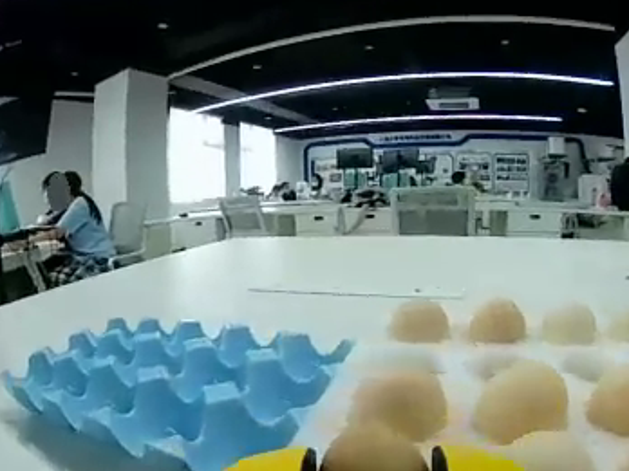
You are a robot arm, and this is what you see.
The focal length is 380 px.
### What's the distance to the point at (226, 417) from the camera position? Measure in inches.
about 6.4 in

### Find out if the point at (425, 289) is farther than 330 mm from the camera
yes

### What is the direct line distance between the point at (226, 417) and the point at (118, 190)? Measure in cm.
about 440.8 cm

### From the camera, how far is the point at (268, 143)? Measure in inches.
about 225.5 in

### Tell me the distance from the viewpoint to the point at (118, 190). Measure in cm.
about 392.6 cm

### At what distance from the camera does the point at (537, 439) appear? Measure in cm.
about 9.0 cm

